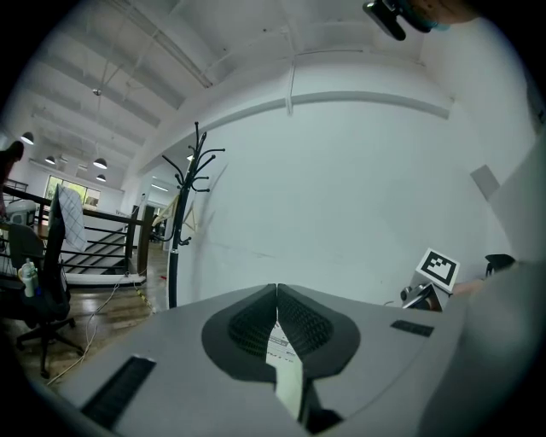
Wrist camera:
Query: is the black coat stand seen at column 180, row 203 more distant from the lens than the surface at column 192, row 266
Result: no
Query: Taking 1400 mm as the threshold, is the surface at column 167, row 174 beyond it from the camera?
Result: yes
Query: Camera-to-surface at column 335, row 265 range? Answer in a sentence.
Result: In camera coordinates, the surface at column 335, row 265 has a depth of 525 mm.
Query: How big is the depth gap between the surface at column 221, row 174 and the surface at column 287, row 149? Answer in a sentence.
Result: The distance from the camera to the surface at column 221, row 174 exceeds that to the surface at column 287, row 149 by 169 mm.
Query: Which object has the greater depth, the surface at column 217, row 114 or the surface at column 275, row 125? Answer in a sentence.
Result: In this photo, of the surface at column 217, row 114 and the surface at column 275, row 125, the more distant one is the surface at column 217, row 114.
